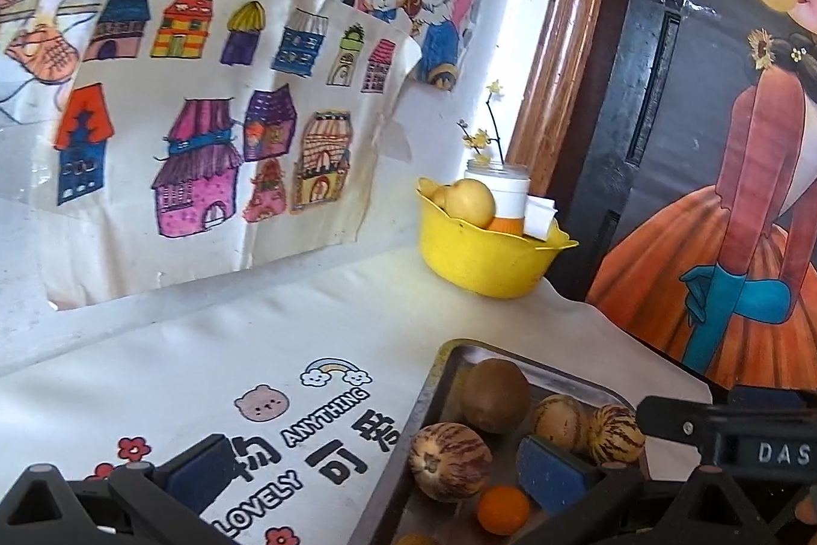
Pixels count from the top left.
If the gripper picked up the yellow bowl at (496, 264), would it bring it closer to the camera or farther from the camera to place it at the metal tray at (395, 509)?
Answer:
closer
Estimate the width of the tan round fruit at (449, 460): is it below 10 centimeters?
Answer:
Yes.
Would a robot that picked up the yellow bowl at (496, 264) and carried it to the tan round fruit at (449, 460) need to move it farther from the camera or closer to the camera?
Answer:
closer
